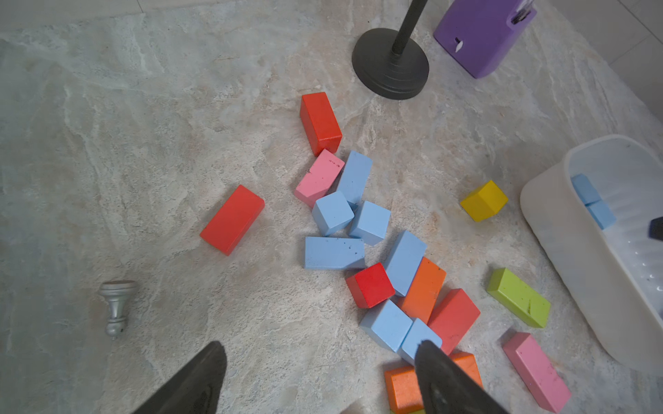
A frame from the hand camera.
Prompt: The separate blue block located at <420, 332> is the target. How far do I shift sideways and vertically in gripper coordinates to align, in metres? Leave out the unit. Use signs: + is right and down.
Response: 0.083, 0.083

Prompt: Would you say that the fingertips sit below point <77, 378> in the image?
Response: no

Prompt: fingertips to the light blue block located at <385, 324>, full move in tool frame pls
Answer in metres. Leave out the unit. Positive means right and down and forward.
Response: 0.053, 0.074, 0.072

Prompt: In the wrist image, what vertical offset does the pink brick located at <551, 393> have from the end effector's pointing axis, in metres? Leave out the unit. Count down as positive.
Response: 0.149

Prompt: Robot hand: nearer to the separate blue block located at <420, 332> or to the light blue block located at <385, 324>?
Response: light blue block

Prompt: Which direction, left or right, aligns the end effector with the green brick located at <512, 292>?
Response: right

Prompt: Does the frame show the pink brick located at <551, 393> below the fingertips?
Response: yes

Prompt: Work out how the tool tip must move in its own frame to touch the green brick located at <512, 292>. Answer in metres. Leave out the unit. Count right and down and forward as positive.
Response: 0.198, 0.087, 0.119

